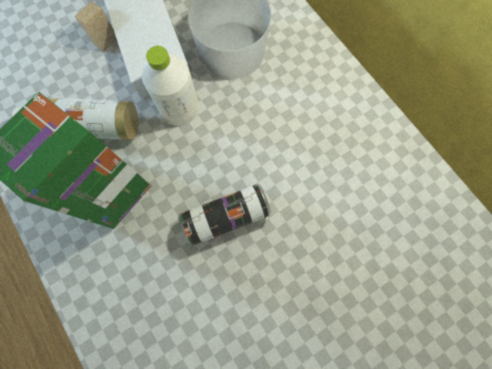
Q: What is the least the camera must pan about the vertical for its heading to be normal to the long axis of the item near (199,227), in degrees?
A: 21 degrees
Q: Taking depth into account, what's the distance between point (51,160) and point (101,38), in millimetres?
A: 360 millimetres
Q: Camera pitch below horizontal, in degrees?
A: 75 degrees
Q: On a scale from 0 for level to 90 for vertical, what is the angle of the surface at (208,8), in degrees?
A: 85 degrees
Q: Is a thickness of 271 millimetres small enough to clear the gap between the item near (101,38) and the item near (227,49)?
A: no
